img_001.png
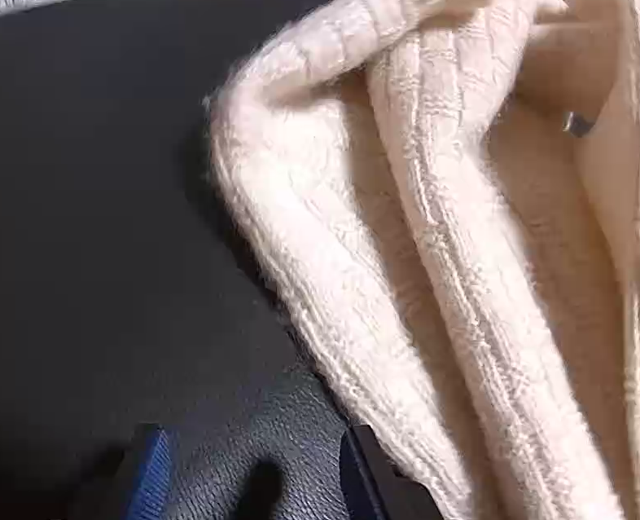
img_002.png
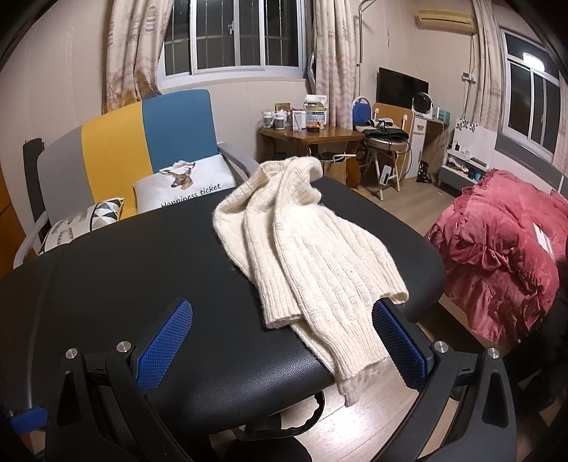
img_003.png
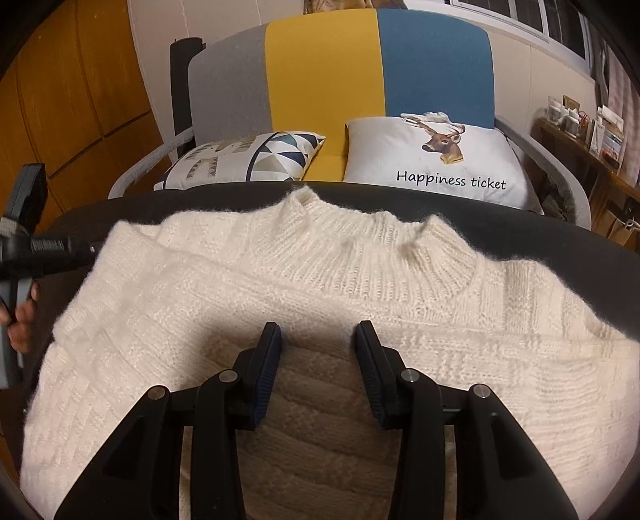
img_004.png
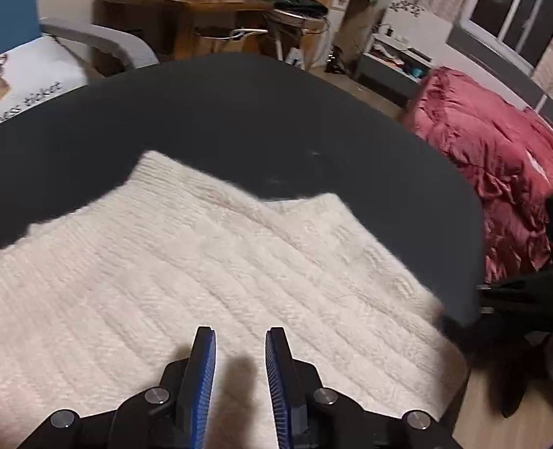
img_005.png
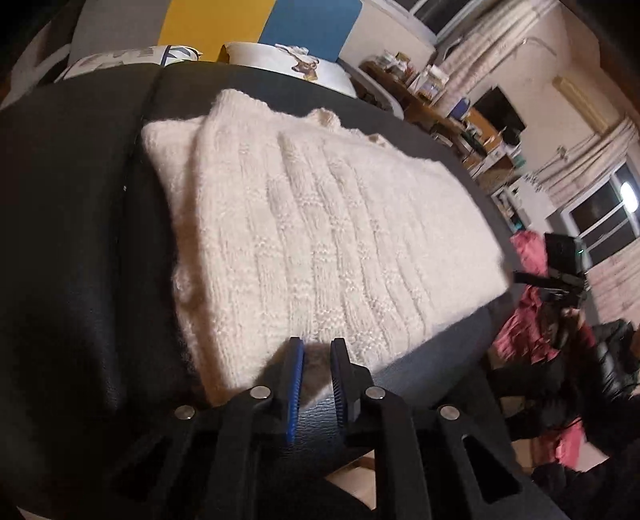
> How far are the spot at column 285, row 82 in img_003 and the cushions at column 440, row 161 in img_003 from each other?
Approximately 53.4 centimeters.
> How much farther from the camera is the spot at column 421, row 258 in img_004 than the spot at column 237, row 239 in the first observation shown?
8.8 centimeters.
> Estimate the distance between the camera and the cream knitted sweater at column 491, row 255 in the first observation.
Approximately 15.9 centimeters.
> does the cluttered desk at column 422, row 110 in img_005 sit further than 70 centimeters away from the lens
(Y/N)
Y.
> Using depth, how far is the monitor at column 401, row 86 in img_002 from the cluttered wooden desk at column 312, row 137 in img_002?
Approximately 152.6 centimeters.
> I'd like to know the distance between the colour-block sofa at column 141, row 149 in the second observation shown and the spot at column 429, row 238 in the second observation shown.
Approximately 131.5 centimeters.
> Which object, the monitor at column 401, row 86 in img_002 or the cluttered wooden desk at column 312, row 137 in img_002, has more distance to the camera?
The monitor.
